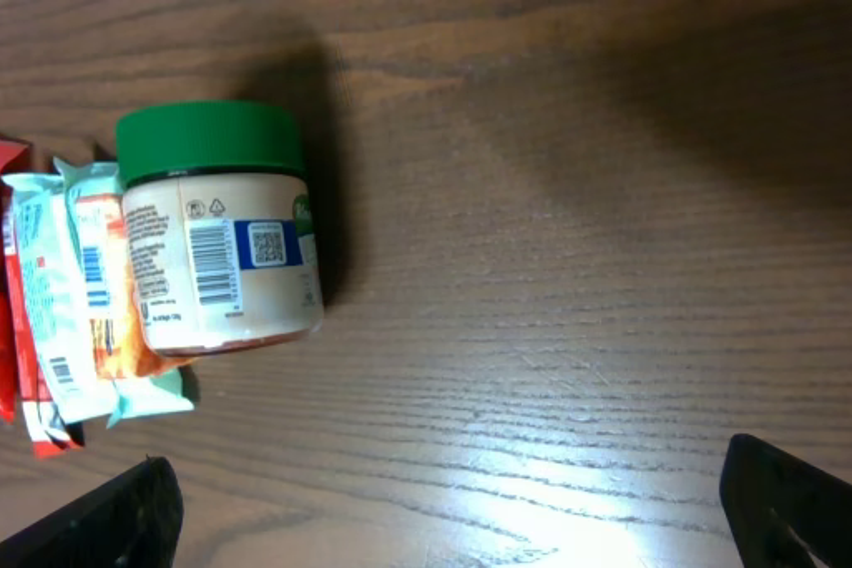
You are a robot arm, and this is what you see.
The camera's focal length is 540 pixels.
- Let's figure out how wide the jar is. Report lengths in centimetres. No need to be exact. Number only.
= 6
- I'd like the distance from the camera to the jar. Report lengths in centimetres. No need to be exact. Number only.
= 18
